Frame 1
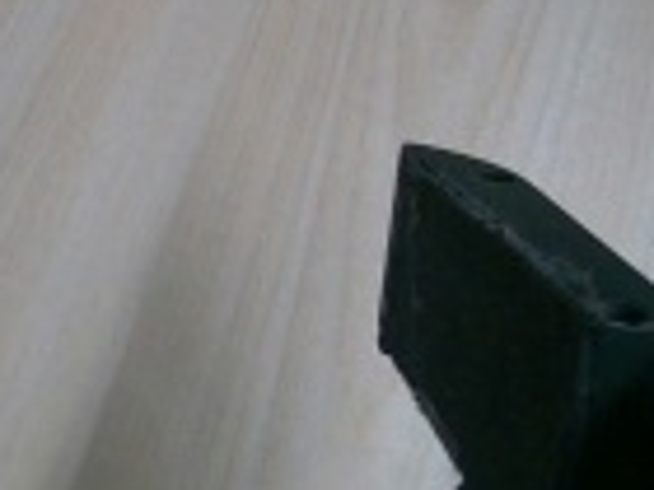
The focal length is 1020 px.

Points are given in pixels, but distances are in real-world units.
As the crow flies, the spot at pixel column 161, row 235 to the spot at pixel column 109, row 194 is 1.1 cm.
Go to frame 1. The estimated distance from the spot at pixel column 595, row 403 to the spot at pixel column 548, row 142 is 11.8 cm.
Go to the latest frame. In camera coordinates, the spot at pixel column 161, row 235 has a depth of 16.6 cm.
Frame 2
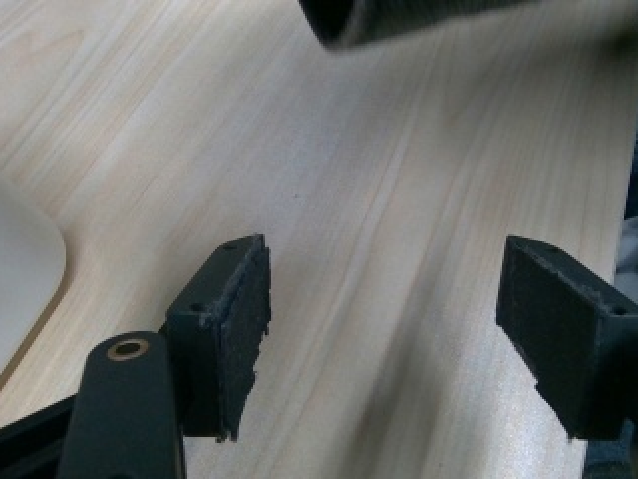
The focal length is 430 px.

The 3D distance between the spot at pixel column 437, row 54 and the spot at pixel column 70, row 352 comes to 17.8 cm.
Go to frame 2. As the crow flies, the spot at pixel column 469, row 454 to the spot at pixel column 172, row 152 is 14.6 cm.
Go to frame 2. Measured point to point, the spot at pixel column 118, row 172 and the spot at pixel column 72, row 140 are 2.6 cm apart.
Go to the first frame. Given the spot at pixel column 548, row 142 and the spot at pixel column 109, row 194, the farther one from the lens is the spot at pixel column 548, row 142.
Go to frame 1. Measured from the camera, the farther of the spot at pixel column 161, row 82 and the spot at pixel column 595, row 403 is the spot at pixel column 161, row 82.
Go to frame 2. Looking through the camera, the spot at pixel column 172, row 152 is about 17.0 cm away.
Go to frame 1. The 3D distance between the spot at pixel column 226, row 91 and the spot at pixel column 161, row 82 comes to 1.2 cm.
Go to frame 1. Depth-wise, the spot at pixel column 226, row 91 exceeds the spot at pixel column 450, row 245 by 8.5 cm.
